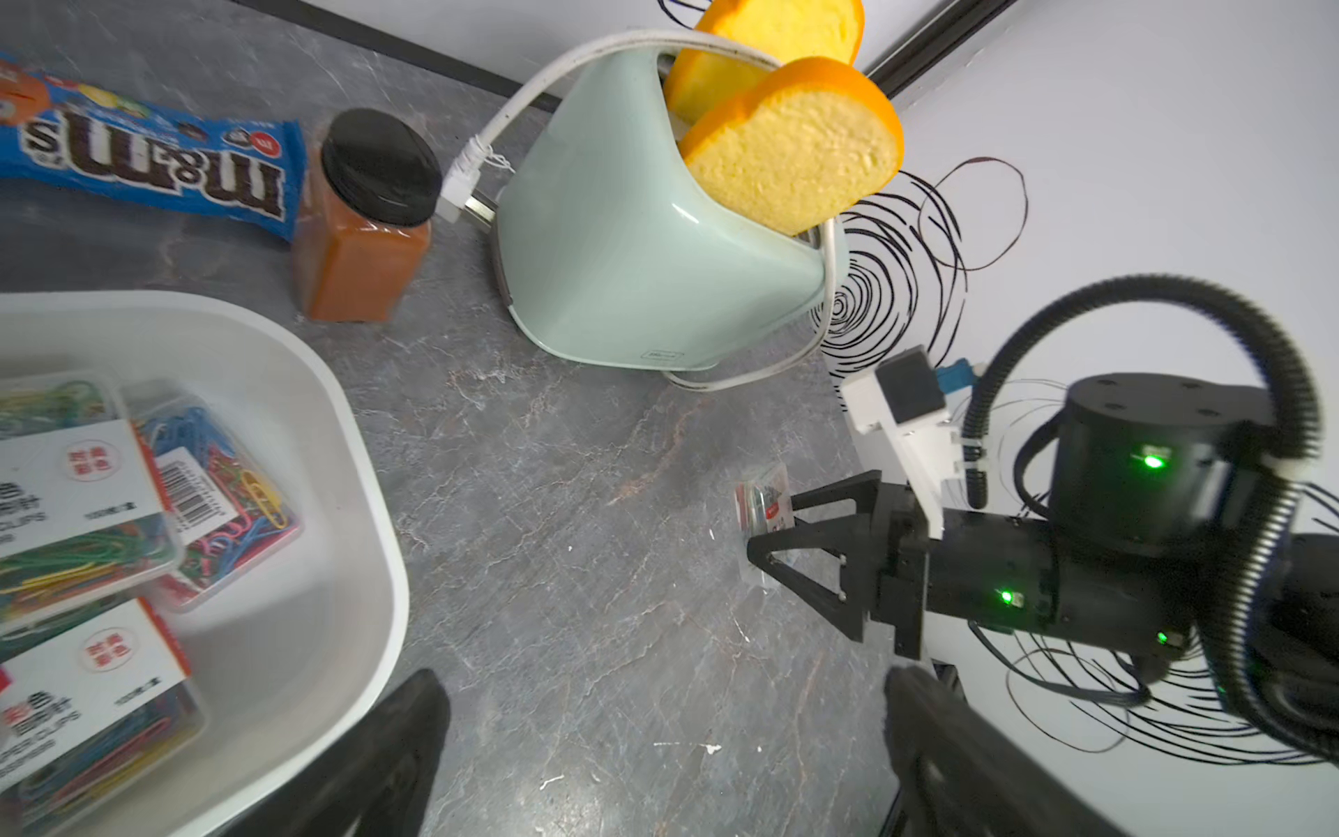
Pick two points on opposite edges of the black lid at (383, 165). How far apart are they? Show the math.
Actual span ≈ 4.3 cm
Opposite edges: (359, 213), (404, 124)
Span in pixels = sqrt((404 - 359)^2 + (213 - 124)^2) = 100 px
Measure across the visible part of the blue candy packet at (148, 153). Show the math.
Actual span ≈ 4.8 cm
Opposite edges: (137, 203), (159, 107)
Span in pixels = sqrt((159 - 137)^2 + (203 - 107)^2) = 98 px
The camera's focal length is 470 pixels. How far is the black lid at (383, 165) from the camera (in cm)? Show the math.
Depth = focal length * actual span / span in pixels = 470 * 4.3 / 100 = 20.2 cm
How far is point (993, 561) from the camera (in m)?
0.240
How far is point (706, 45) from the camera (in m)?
0.236
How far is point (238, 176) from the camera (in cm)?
22.9
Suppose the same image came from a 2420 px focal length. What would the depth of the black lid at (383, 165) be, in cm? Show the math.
Depth = focal length * actual span / span in pixels = 2420 * 4.3 / 100 = 104.1 cm
